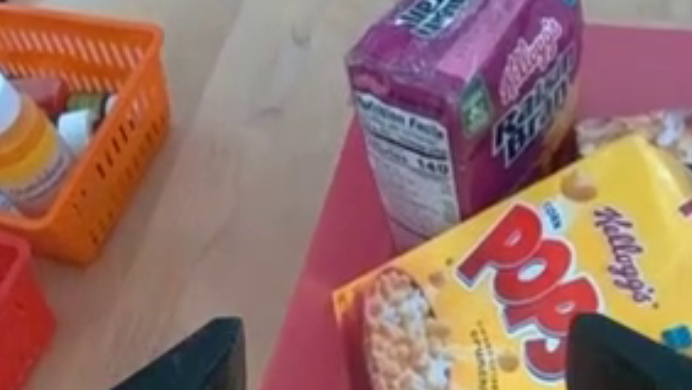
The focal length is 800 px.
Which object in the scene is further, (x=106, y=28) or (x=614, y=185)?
(x=106, y=28)

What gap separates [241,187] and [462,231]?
0.141 meters

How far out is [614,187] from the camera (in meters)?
0.243

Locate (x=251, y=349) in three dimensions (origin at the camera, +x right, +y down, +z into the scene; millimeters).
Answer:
(-39, 64, 326)

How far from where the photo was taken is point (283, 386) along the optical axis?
0.256 m

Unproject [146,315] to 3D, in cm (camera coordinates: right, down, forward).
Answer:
(-8.8, 5.2, 34.5)

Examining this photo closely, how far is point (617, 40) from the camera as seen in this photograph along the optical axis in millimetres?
306

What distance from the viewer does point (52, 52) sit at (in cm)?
39.9

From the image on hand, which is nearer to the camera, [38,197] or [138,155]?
[38,197]

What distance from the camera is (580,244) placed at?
0.240 metres

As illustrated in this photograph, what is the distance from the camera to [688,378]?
0.272 ft

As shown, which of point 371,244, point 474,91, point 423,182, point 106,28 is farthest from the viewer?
point 106,28

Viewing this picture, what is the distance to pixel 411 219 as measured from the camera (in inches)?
11.46

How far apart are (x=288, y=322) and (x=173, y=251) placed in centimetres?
11.7

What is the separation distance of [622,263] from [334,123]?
0.606 ft

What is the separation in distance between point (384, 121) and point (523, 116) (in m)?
0.045

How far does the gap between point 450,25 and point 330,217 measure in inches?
3.19

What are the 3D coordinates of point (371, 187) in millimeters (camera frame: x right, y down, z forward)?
(10, -3, 318)

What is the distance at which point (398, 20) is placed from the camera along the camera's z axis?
25.3 centimetres

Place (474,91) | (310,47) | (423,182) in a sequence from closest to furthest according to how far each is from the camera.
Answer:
(474,91) < (423,182) < (310,47)

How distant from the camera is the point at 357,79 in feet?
0.806

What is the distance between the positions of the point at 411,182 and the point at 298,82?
15.4 centimetres
